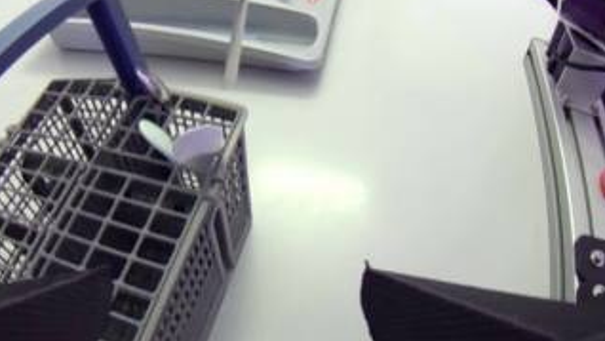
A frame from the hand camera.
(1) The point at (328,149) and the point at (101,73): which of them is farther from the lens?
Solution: point at (101,73)
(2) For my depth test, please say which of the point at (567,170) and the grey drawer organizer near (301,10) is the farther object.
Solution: grey drawer organizer near (301,10)
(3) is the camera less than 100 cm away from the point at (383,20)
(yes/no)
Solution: yes
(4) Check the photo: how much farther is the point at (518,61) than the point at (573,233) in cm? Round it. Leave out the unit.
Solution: 19
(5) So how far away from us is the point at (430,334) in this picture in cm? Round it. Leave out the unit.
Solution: 8
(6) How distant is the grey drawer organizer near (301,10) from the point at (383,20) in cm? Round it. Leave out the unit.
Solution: 12
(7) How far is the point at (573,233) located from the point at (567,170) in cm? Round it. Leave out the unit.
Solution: 6
